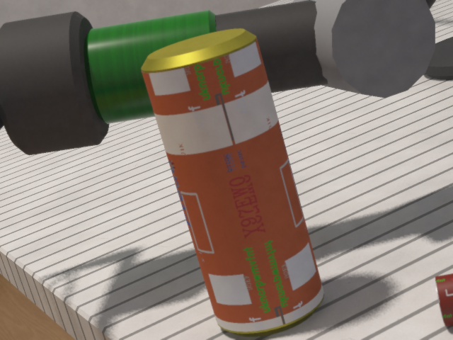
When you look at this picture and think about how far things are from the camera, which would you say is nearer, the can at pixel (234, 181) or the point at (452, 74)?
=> the can at pixel (234, 181)
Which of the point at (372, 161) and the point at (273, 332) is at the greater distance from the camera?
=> the point at (372, 161)
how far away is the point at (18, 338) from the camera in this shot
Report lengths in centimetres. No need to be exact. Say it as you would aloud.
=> two hundred fifty-one centimetres
